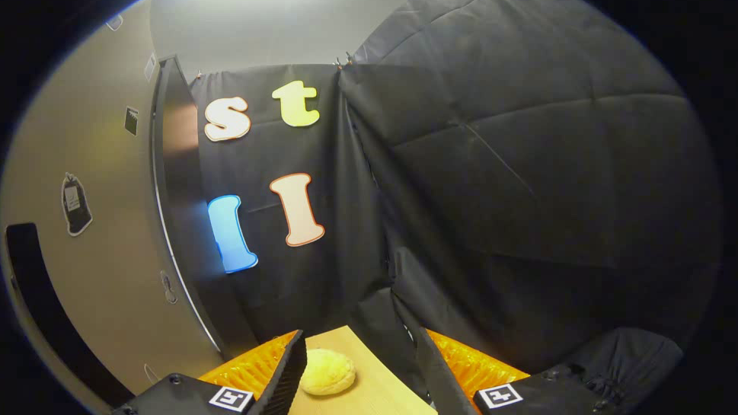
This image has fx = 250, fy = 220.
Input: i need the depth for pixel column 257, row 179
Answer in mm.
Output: ~799mm
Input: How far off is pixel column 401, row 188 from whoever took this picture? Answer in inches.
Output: ~31.3in
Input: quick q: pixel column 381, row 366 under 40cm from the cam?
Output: no
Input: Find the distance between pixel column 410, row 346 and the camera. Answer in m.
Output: ~0.916m
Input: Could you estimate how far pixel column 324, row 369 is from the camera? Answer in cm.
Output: ~50.8cm
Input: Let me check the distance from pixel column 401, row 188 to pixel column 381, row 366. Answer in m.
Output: ~0.649m
